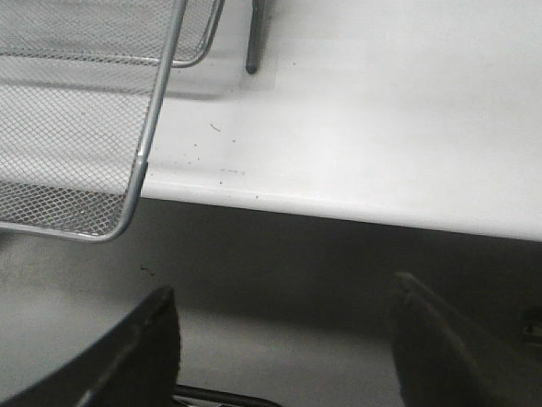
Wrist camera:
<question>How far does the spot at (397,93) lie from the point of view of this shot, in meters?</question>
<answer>I'd estimate 0.369 meters.</answer>
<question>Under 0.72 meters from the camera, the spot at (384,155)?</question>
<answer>Yes</answer>
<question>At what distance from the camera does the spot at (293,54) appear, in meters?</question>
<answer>About 0.392 meters from the camera.</answer>
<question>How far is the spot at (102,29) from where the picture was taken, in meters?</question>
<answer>About 0.407 meters.</answer>
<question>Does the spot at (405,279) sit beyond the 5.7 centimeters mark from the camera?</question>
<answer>Yes</answer>
